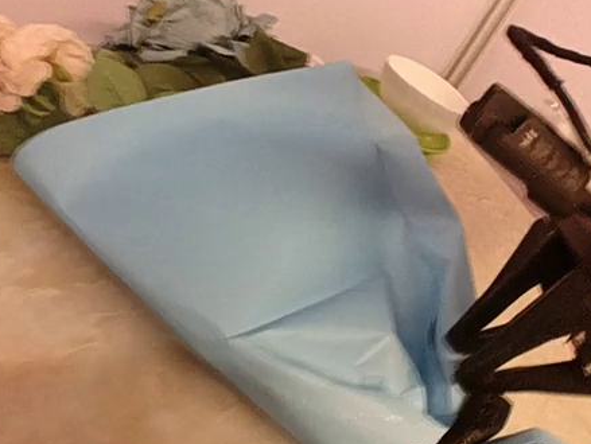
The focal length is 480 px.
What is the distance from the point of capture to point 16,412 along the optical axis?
0.578 feet

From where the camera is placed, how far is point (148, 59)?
1.017 ft

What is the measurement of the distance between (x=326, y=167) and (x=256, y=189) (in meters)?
0.053

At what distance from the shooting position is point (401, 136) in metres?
0.324

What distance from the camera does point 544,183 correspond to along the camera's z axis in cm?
15.7

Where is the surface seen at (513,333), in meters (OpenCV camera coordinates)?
(0.096, 0.047, 0.189)

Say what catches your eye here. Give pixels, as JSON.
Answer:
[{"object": "white bowl", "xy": [422, 89]}]

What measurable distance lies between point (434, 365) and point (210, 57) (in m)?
0.241

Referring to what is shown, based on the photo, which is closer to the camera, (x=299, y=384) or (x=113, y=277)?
(x=299, y=384)

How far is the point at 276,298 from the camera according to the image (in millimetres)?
215

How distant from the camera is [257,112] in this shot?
0.894 ft

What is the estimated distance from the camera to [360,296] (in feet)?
0.807

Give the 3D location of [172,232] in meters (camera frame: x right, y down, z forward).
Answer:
(-0.058, 0.005, 0.219)

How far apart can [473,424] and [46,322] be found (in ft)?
0.710

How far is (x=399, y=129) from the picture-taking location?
328mm

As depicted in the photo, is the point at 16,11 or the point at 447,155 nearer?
the point at 16,11

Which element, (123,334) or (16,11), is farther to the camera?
(16,11)

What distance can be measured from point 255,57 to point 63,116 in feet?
0.434
